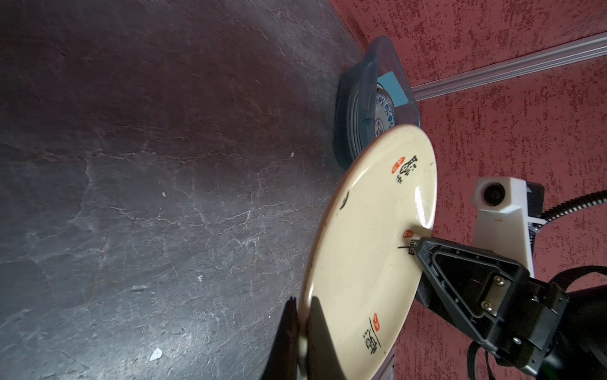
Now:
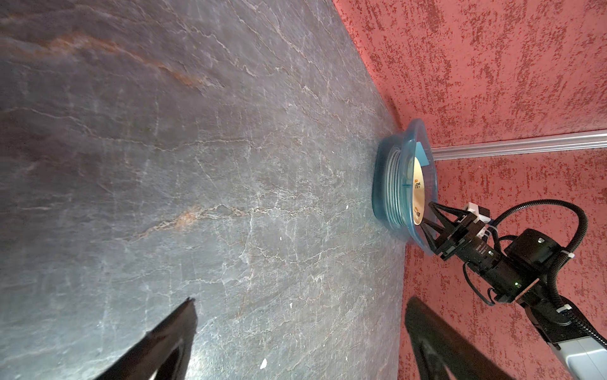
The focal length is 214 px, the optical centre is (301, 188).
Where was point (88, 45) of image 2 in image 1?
out of view
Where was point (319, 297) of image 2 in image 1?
[253, 264]
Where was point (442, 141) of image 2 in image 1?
[426, 75]
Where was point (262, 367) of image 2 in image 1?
[153, 358]
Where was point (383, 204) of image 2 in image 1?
[349, 151]
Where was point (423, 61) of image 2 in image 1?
out of view
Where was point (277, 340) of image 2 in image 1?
[180, 323]
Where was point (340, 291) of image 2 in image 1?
[291, 253]
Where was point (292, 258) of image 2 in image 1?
[194, 219]
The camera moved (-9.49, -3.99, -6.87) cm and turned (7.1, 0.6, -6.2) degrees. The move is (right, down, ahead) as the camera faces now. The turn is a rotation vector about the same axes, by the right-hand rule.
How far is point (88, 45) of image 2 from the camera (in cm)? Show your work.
In image 1: out of view, so can't triangulate
Estimated depth ≈ 12.2 cm
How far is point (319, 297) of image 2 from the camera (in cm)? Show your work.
In image 1: (253, 264)
Lens distortion: small, but non-square pixels can throw off triangulation
Estimated depth ≈ 30.8 cm
